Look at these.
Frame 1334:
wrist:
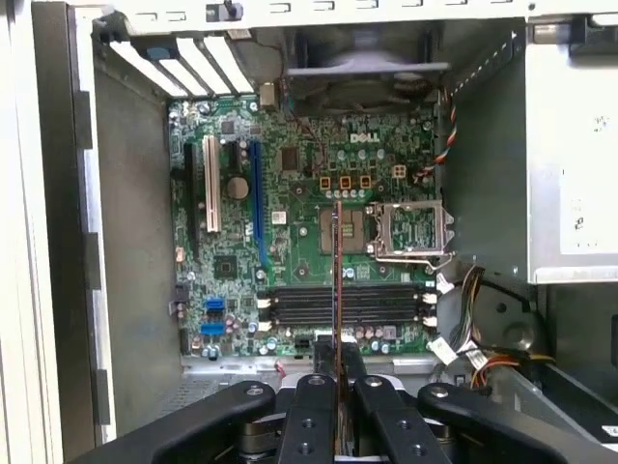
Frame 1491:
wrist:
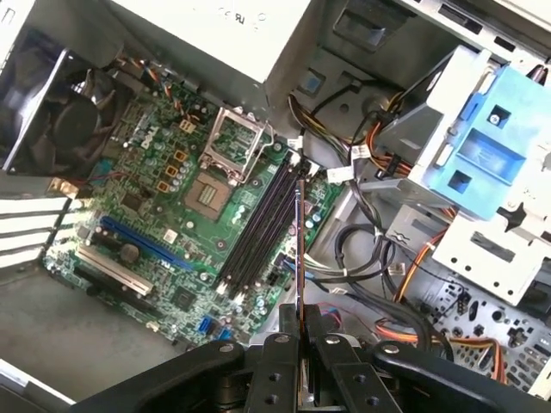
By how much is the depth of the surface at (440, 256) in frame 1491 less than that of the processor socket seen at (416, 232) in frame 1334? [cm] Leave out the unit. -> 14.2
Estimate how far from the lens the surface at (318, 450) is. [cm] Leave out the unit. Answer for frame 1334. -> 7.8
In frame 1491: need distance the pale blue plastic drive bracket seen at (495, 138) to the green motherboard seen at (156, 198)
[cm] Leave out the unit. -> 30.4
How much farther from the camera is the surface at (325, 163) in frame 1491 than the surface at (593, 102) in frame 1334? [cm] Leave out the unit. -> 15.7
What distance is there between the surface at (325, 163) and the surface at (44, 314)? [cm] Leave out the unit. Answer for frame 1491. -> 30.6
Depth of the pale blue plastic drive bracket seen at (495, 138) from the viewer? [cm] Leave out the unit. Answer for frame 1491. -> 19.4
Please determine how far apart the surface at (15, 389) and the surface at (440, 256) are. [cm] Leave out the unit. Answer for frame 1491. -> 27.9
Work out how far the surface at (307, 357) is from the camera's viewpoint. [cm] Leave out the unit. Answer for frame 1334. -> 37.2
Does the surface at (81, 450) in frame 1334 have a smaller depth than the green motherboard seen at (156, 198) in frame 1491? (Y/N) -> Y
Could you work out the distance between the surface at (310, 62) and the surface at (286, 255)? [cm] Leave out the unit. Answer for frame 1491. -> 20.0
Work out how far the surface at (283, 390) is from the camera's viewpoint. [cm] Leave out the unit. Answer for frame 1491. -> 8.3
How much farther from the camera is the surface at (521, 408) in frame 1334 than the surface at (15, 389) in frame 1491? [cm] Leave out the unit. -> 8.2
